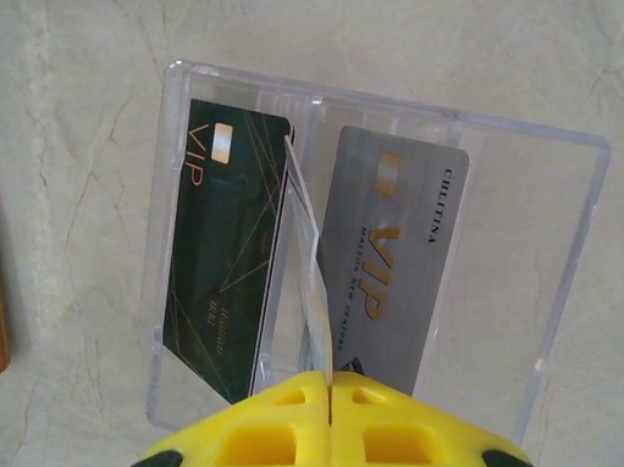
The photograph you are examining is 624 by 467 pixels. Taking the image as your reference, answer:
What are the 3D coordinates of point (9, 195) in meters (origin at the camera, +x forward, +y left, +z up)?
(0.171, 0.107, 0.013)

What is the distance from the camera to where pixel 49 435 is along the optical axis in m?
0.196

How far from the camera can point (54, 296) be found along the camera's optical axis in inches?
7.11

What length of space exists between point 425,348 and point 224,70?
126mm

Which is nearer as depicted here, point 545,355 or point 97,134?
point 97,134

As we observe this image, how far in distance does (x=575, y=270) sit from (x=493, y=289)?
32 mm

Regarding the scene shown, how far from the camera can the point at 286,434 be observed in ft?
0.233

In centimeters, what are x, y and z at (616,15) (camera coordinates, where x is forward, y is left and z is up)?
(15.6, -10.3, 7.4)

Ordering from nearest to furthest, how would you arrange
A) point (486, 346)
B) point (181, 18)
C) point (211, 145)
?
1. point (211, 145)
2. point (181, 18)
3. point (486, 346)

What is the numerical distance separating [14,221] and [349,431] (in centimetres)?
15.7

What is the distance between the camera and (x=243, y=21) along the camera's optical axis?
15.6 centimetres

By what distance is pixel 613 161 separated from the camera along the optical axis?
0.168m

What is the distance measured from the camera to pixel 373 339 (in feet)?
0.362

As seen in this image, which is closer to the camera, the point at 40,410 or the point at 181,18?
the point at 181,18

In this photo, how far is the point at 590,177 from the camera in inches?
6.68

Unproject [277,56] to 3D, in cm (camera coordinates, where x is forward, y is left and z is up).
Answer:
(15.9, 1.1, 5.9)

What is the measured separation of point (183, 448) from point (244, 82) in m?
0.125

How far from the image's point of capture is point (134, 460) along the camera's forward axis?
19.9cm

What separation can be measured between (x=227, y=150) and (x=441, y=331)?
0.110 meters

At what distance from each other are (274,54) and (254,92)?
0.046 ft

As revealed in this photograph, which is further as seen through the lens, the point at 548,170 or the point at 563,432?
the point at 563,432

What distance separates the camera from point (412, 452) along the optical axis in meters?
0.072

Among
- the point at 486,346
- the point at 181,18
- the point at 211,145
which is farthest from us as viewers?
the point at 486,346
